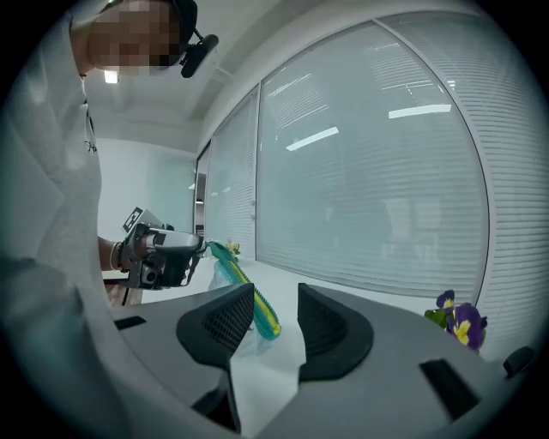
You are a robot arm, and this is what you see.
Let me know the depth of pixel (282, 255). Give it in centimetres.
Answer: 67.7cm
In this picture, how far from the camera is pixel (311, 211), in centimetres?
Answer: 56.5cm
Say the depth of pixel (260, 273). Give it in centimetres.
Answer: 60.5cm
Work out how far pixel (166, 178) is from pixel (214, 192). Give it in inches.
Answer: 53.3in
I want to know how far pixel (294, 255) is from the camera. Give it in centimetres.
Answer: 62.6cm
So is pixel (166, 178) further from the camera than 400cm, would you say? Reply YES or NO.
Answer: NO
